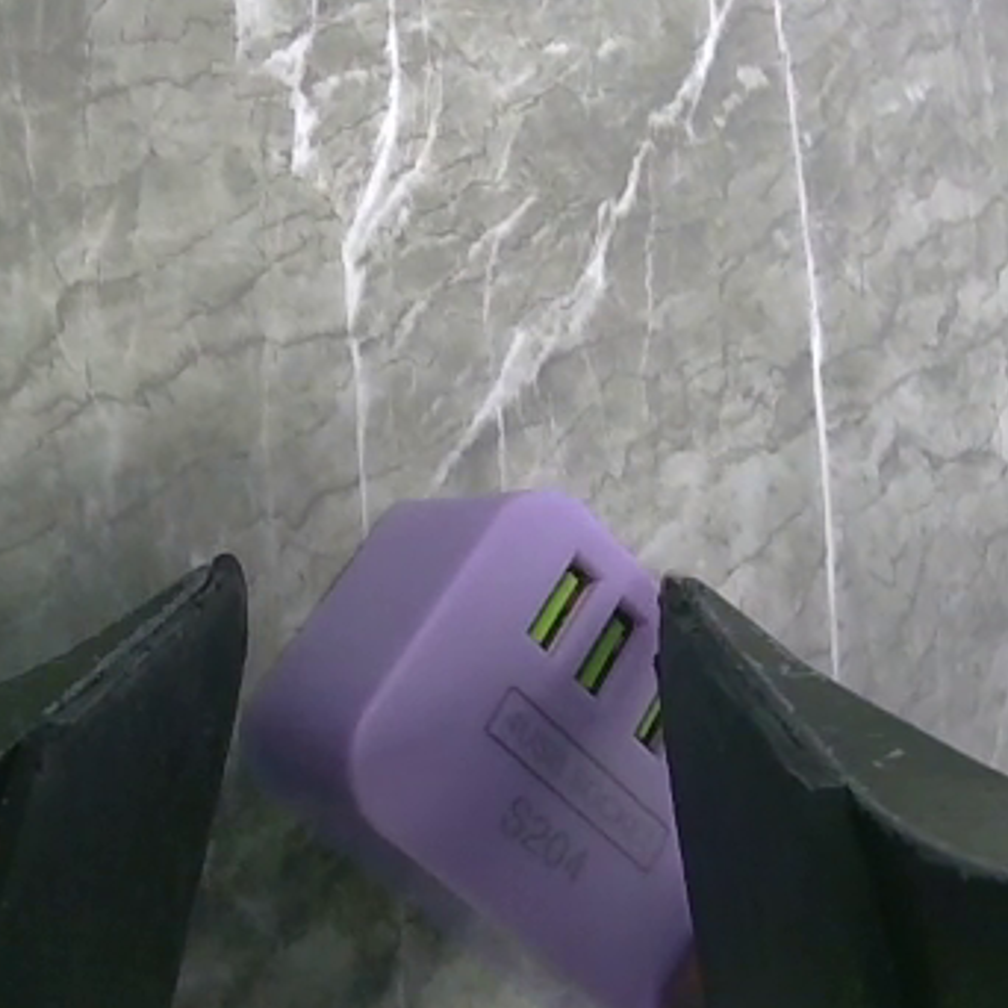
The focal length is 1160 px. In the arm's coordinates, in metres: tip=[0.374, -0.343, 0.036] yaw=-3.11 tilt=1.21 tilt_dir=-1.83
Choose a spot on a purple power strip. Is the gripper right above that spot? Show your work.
Purple power strip: pixel (452, 717)
Spot straight below the gripper: (445, 595)
Gap right in the image ≈ -0.003 m
Gap up in the image ≈ -0.015 m
Image right, in the arm's axes = (cos(yaw), sin(yaw)) = (cos(-3.11), sin(-3.11)) = (-1.000, -0.032)
Image up, in the arm's axes = (-sin(yaw), cos(yaw)) = (0.032, -1.000)
Move = gap right × image right + gap up × image up = -0.003 × (-1.000, -0.032) + (-0.015) × (0.032, -1.000) = (0.003, 0.015) m
New position = tip + move = (0.374, -0.343) + (0.003, 0.015) = (0.377, -0.328) m
Distance to move = √(0.003² + 0.015²) = 0.015 m
Lined up (within 0.02 m)? 0.015 < 0.02, so yes
